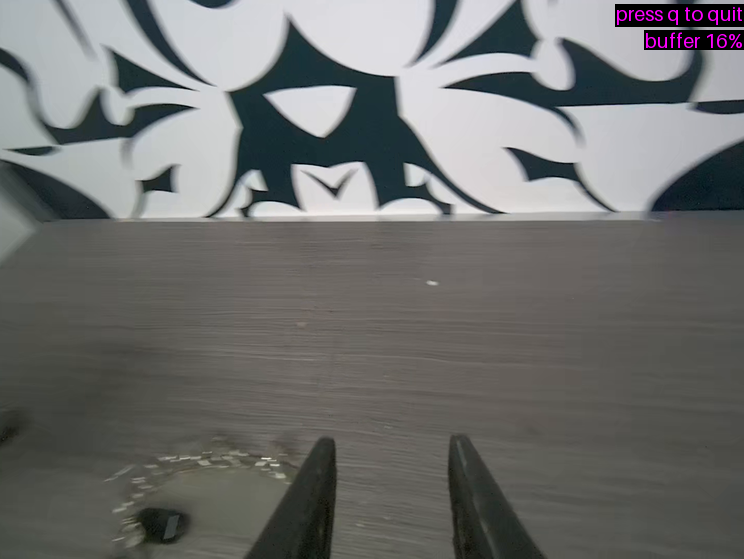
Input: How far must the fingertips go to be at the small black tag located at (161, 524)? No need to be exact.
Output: 323 mm
